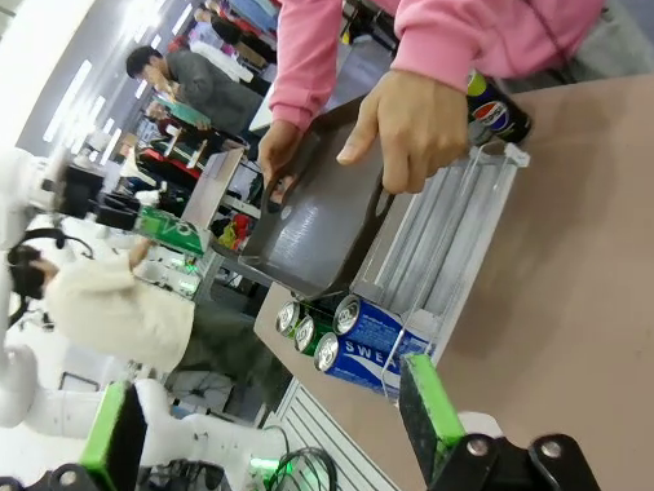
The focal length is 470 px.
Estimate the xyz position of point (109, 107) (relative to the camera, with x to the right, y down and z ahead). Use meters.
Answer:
(-2.681, -1.720, 5.226)

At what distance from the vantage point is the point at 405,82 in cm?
41.9

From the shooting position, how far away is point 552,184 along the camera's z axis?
0.549m

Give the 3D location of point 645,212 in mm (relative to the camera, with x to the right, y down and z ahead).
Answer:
(335, -35, 414)

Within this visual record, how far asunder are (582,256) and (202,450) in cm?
88.2

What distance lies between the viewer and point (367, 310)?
21.85 inches

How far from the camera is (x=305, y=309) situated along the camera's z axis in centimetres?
69.1

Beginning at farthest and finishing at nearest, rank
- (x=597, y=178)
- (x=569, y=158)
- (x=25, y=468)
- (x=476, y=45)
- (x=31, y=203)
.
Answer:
(x=25, y=468), (x=31, y=203), (x=569, y=158), (x=597, y=178), (x=476, y=45)

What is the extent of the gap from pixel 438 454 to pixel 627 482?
35.3 cm

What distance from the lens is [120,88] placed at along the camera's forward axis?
206.35 inches

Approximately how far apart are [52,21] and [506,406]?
5.058 meters

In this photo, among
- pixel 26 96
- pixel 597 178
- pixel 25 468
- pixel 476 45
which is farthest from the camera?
pixel 26 96

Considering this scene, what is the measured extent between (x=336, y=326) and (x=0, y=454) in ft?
11.821

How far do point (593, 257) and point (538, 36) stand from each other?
0.394m

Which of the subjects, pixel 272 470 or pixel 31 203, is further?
pixel 272 470

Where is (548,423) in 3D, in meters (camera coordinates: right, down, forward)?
(0.227, 0.179, 0.418)

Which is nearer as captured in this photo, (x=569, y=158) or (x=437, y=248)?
(x=569, y=158)

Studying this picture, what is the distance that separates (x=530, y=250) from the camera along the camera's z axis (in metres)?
0.541

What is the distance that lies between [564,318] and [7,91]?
16.089 ft

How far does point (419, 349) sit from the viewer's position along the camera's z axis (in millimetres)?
594

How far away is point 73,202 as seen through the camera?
0.665 meters

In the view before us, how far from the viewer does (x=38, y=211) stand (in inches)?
27.09

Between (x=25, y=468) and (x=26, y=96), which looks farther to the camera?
(x=26, y=96)
